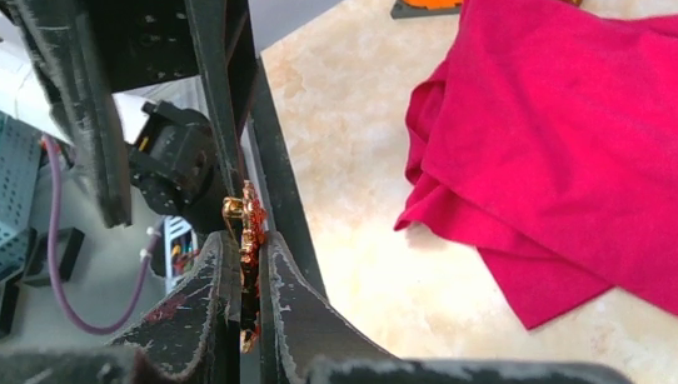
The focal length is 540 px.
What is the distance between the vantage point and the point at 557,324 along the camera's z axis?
0.392 metres

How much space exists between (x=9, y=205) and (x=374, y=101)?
529 millimetres

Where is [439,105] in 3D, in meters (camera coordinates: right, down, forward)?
(0.090, -0.080, 0.510)

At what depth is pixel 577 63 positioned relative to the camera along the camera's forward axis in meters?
0.442

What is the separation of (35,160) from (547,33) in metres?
0.742

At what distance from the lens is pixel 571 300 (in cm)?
39.2

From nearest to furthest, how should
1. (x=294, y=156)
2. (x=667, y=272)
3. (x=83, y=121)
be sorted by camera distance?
(x=83, y=121) < (x=667, y=272) < (x=294, y=156)

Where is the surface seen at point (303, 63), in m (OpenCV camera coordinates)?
(-0.046, -0.161, 0.671)

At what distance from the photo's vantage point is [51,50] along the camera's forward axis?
0.447ft

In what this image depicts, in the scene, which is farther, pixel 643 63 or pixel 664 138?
pixel 643 63

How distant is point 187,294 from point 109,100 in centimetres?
7.7

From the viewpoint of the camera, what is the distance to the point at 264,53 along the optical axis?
71.9 centimetres

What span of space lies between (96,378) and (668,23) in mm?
513

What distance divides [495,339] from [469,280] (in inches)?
1.91

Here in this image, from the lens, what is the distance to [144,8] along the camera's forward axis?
18.2 centimetres

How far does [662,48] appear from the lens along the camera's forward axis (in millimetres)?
428

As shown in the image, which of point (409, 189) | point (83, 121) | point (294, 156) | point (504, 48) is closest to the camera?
point (83, 121)

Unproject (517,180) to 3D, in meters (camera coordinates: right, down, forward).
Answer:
(0.132, -0.009, 0.429)

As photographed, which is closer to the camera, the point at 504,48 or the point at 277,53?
the point at 504,48

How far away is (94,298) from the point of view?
597 mm

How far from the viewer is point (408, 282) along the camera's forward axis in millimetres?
454

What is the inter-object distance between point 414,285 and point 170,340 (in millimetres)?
388

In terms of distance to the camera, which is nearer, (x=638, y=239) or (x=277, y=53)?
(x=638, y=239)
